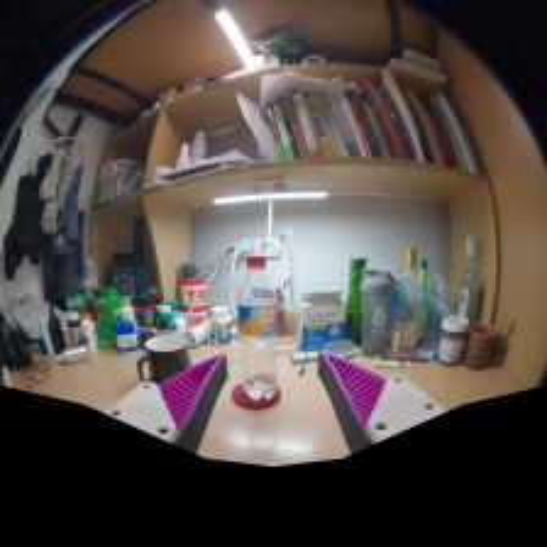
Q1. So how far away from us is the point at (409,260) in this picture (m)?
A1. About 0.466m

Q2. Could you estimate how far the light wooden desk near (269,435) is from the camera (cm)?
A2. About 24.1cm

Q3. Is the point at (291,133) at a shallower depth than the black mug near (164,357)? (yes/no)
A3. No

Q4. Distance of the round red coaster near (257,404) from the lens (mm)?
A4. About 314mm

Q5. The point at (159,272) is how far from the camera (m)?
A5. About 0.653m

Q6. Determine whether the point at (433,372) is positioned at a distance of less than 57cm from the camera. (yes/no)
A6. Yes

